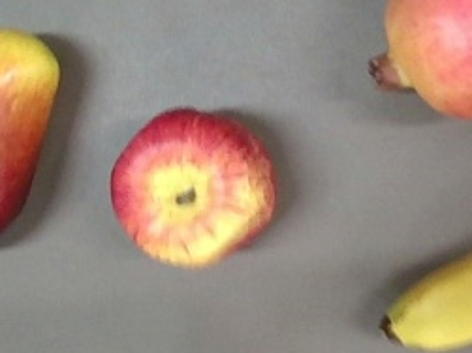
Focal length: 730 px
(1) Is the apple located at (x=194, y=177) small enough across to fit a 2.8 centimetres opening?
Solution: No.
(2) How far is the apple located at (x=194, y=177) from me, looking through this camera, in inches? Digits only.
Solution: 12.2
